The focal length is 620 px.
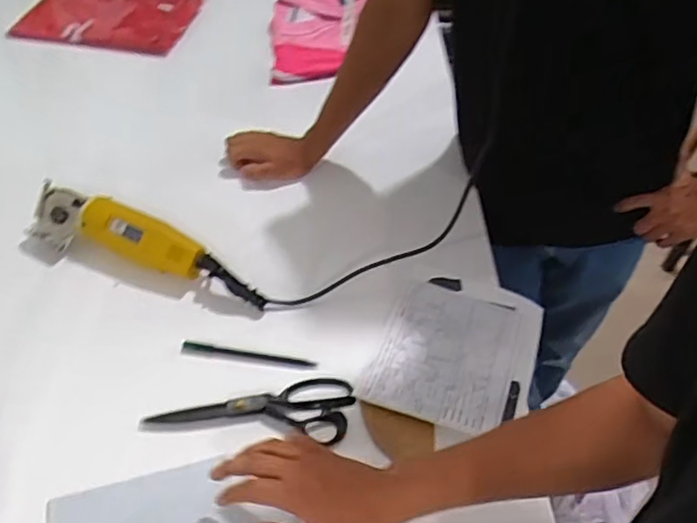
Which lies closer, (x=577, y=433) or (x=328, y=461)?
(x=577, y=433)

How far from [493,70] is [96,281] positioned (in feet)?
1.942

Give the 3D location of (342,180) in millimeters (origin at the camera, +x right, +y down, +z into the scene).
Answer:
(-9, -130, 992)

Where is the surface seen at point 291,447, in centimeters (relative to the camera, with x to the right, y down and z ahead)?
(-5.2, 17.0, 56.6)

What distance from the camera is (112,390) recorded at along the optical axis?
0.675 meters

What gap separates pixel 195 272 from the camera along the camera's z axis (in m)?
0.791

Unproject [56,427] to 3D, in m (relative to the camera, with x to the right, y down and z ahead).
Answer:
(-0.302, 0.172, 0.641)

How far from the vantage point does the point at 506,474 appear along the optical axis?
507 millimetres

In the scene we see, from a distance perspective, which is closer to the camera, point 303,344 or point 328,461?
point 328,461

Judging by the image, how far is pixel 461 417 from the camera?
68.2cm

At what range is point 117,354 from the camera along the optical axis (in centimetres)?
70.7

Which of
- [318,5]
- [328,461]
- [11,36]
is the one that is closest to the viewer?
[328,461]

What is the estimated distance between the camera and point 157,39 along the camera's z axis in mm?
1241

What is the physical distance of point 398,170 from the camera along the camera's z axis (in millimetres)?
1126

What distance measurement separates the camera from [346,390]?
69.7cm

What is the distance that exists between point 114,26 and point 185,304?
76.2cm

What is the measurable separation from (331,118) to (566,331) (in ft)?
2.150

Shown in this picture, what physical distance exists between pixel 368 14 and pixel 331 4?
26.61 inches

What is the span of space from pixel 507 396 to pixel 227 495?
1.081 feet

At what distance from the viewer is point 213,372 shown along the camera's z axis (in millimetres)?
710

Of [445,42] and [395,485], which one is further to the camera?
[445,42]

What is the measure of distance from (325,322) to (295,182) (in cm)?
27.7

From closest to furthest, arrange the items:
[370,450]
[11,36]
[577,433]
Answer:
[577,433]
[370,450]
[11,36]
